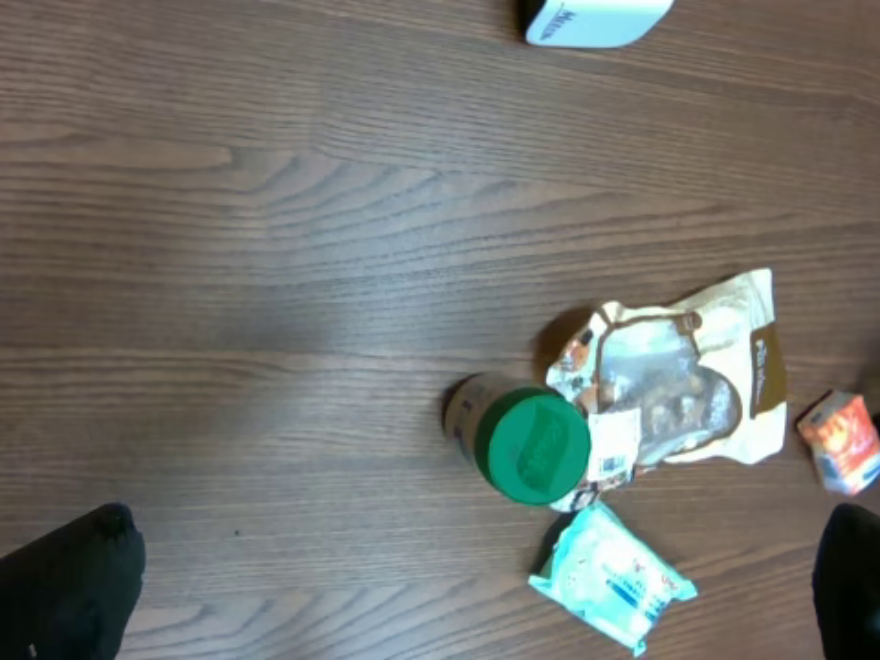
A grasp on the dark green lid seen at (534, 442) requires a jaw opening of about 66 millimeters.
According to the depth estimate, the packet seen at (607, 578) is 435 millimeters from the camera.
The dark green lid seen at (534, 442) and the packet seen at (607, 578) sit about 167 millimeters from each other.
